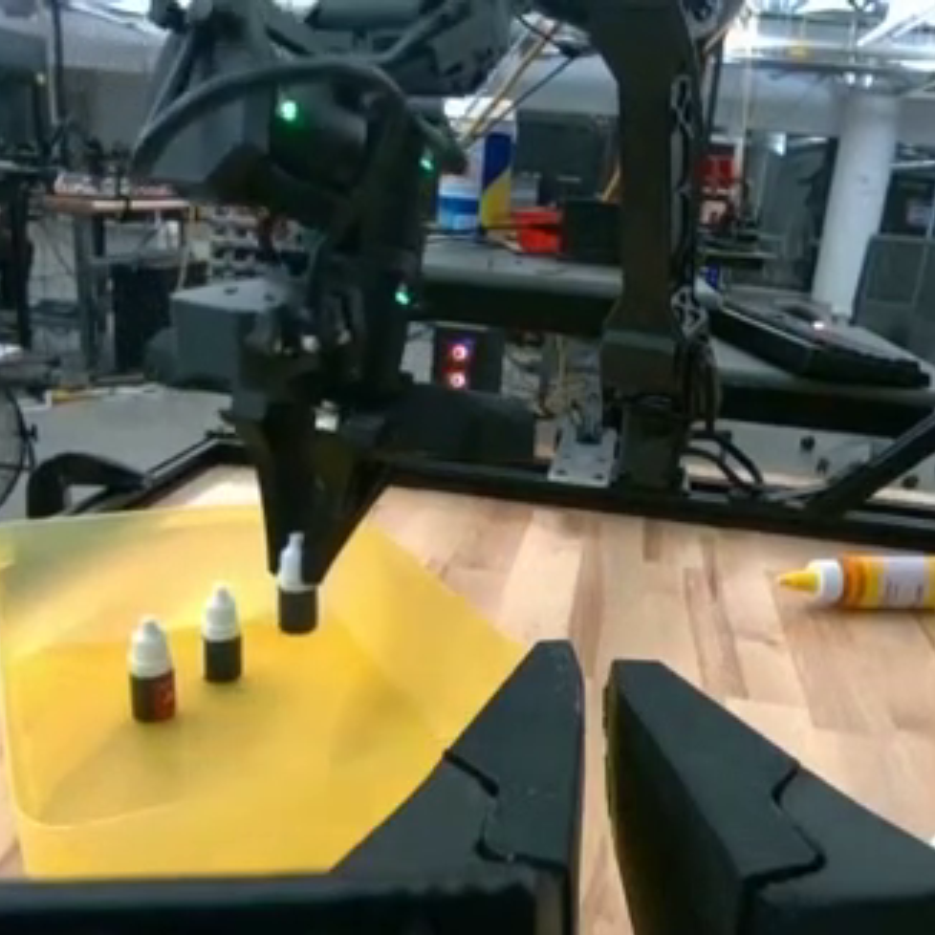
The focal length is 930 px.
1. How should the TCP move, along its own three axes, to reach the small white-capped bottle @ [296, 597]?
The fingertips will meet the small white-capped bottle @ [296, 597] after a gripper-frame move of 12 centimetres to the left, 13 centimetres down and 30 centimetres forward.
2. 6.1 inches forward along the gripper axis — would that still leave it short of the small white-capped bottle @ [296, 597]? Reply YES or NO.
YES.
